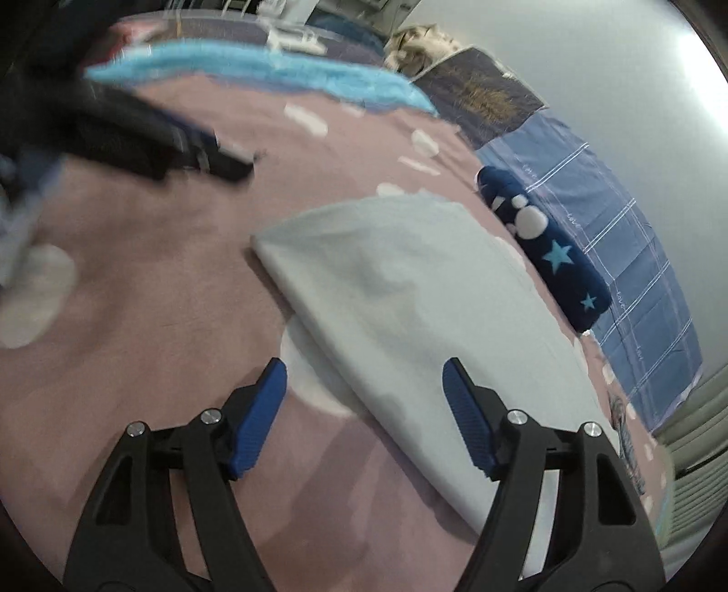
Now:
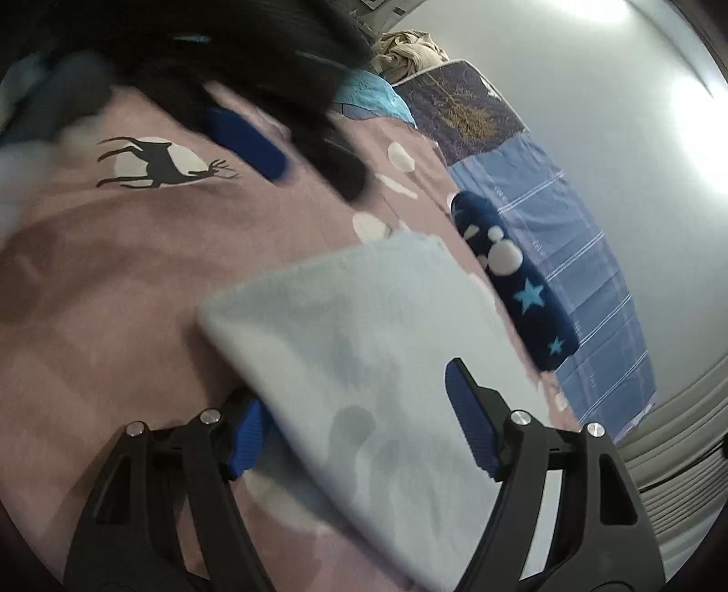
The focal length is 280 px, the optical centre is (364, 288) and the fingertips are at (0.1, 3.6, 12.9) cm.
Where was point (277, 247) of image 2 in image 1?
[312, 202]
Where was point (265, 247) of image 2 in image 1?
[302, 201]
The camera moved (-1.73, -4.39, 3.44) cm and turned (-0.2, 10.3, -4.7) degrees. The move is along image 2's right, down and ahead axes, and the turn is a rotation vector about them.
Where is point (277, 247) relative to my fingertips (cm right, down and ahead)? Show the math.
Same point in image 1: (312, 202)
Lens distortion: small
Corrected for the turn = (312, 202) rotated by (0.2, -10.3, 4.7) degrees = (265, 190)
Shift in y = 190 - 247 = -57 px
Pixels from centre = 190 - 288 = -98 px
Depth = (focal length · move down - pixels from centre · move ahead) / shift = (280 · (-4.39) - (-98) · 3.44) / (-57) = (-1229.2 - (-337.12)) / (-57) = -892.08 / (-57) = 15.7 cm
Right of the camera ≈ -5.1 cm
Down from the camera ≈ -2.4 cm
From the fingertips = (right, down, depth) - fingertips = (-5.1, -2.4, 15.7) - (0.1, 3.6, 12.9) = (-5.2, -6.0, 2.8) cm
If I closed now, would that point be between the fingertips? no
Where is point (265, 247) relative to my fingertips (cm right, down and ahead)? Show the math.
Same point in image 1: (302, 201)
Lens distortion: small
Corrected for the turn = (302, 201) rotated by (0.2, -10.3, 4.7) degrees = (254, 188)
Shift in y = 188 - 247 = -59 px
Pixels from centre = 188 - 288 = -100 px
Depth = (focal length · move down - pixels from centre · move ahead) / shift = (280 · (-4.39) - (-100) · 3.44) / (-59) = (-1229.2 - (-344)) / (-59) = -885.2 / (-59) = 15.0 cm
Right of the camera ≈ -5.6 cm
Down from the camera ≈ -2.3 cm
From the fingertips = (right, down, depth) - fingertips = (-5.6, -2.3, 15.0) - (0.1, 3.6, 12.9) = (-5.7, -5.9, 2.1) cm
If I closed now, would that point be between the fingertips? no
